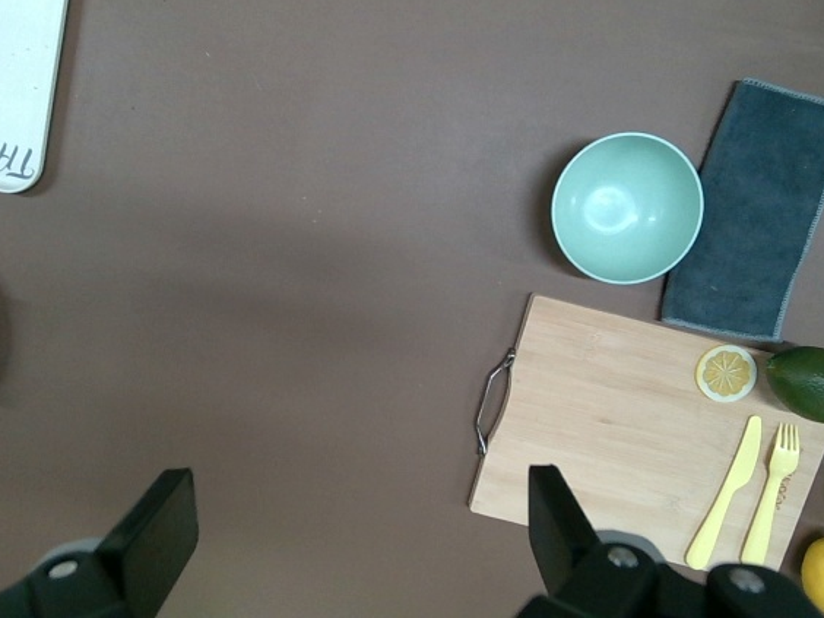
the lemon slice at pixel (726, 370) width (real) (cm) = 5.8
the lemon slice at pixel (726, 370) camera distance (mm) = 552
